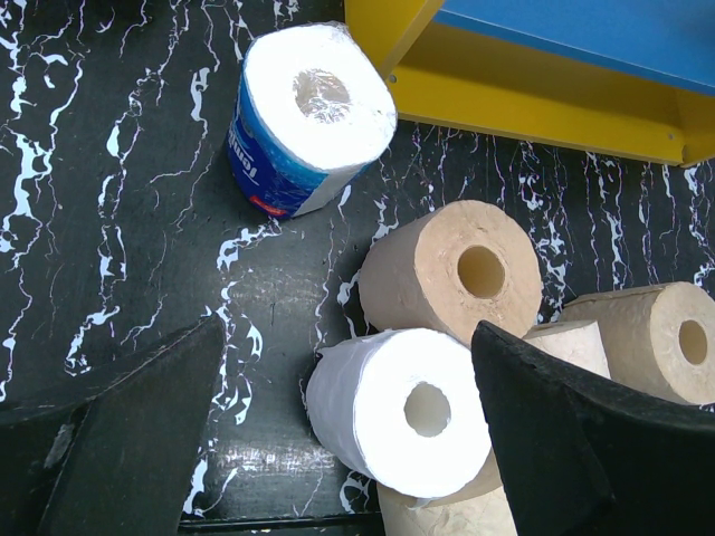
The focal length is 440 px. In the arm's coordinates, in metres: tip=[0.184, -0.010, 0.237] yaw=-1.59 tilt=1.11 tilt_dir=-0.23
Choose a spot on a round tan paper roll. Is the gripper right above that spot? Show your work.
Round tan paper roll: at (455, 268)
Going straight down, the gripper lands at: (238, 344)
Gap right in the picture ≈ 0.132 m
Gap up in the picture ≈ 0.053 m
Picture right, in the arm's axes = (cos(yaw), sin(yaw)) = (cos(-1.59), sin(-1.59)) = (-0.019, -1.000)
Picture up, in the arm's axes = (-sin(yaw), cos(yaw)) = (1.000, -0.019)
Move = gap right · picture right + gap up · picture up = 0.132 · (-0.019, -1.000) + 0.053 · (1.000, -0.019) = (0.050, -0.133) m
Target = tip + move = (0.184, -0.010) + (0.050, -0.133) = (0.234, -0.143) m
Distance to move = √(0.050² + (-0.133)²) = 0.142 m
Lined up (within 0.02 m)? 0.142 ≥ 0.02, so no
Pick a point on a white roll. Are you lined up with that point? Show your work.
White roll: at (393, 395)
Going straight down, the gripper lands at: (238, 344)
Gap right in the picture ≈ 0.085 m
Gap up in the picture ≈ -0.034 m
Picture right, in the arm's axes = (cos(yaw), sin(yaw)) = (cos(-1.59), sin(-1.59)) = (-0.019, -1.000)
Picture up, in the arm's axes = (-sin(yaw), cos(yaw)) = (1.000, -0.019)
Move = gap right · picture right + gap up · picture up = 0.085 · (-0.019, -1.000) + (-0.034) · (1.000, -0.019) = (-0.036, -0.084) m
Target = tip + move = (0.184, -0.010) + (-0.036, -0.084) = (0.148, -0.094) m
Distance to move = √((-0.036)² + (-0.084)²) = 0.091 m
Lined up (within 0.02 m)? 0.091 ≥ 0.02, so no
